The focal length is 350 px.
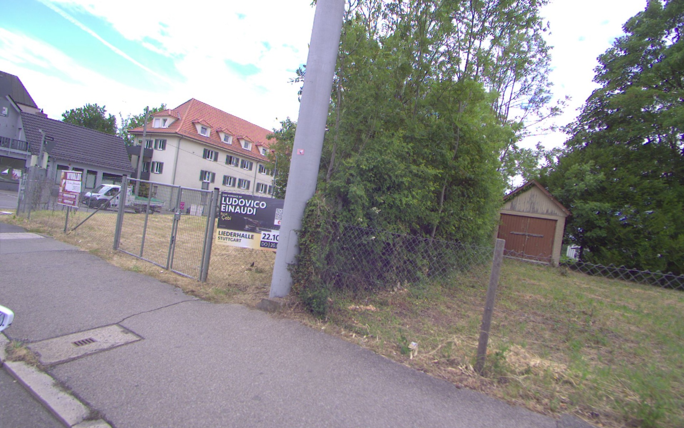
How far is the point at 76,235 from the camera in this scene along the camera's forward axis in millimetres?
8764

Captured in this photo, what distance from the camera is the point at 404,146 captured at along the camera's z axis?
6025 millimetres

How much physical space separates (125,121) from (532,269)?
197 ft

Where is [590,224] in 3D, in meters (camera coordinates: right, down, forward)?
(10.93, 0.06, 15.56)

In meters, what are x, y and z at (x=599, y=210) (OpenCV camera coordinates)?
(10.92, -0.54, 15.04)

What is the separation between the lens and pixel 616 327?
6.09 metres

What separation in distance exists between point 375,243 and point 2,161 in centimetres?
4339

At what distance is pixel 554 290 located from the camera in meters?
8.82

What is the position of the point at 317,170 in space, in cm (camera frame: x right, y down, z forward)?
(-35, -68, 472)

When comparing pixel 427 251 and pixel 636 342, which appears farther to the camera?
pixel 427 251

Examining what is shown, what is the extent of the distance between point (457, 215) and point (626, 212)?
1094cm

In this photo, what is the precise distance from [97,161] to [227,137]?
17753mm

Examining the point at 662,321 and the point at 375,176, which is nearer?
the point at 375,176

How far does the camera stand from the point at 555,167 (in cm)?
1844

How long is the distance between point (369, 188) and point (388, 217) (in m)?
0.54

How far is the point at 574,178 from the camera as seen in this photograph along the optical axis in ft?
53.0

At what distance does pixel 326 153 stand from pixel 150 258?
4340mm

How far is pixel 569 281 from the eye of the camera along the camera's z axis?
11.5m

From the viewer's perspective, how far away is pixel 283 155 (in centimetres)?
3777

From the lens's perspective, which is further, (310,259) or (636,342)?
(636,342)

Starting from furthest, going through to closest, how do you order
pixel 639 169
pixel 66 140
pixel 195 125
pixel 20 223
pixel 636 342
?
pixel 195 125 > pixel 66 140 > pixel 639 169 > pixel 20 223 > pixel 636 342

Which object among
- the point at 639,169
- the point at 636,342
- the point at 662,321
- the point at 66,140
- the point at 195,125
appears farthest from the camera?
the point at 195,125

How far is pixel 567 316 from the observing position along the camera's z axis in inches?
248
